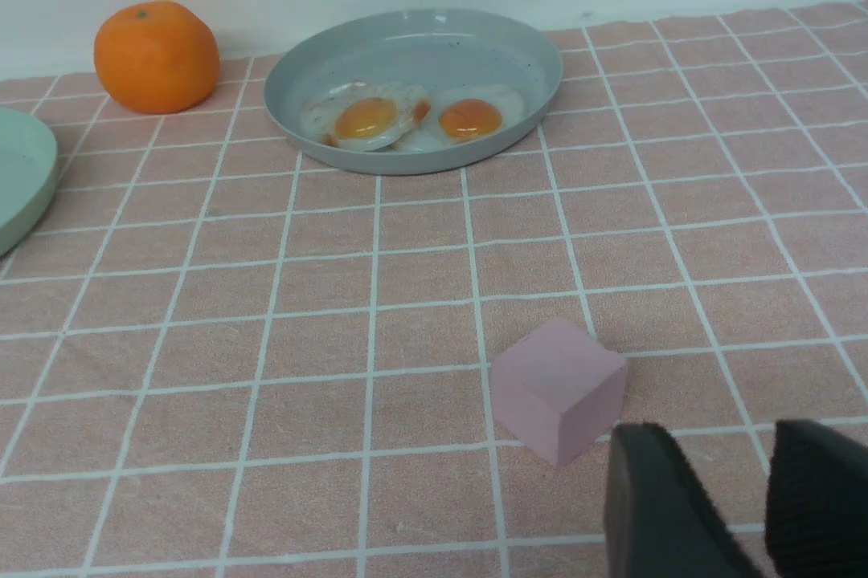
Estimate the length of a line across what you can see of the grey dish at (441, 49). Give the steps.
Actual size ≈ 18.1 cm
Edge pixels: (266, 105), (561, 78)
Size in pixels = √((561 − 266)² + (105 − 78)²) = 296 px
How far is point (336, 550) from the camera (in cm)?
24.7
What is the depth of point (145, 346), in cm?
32.7
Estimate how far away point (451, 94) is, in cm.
45.5
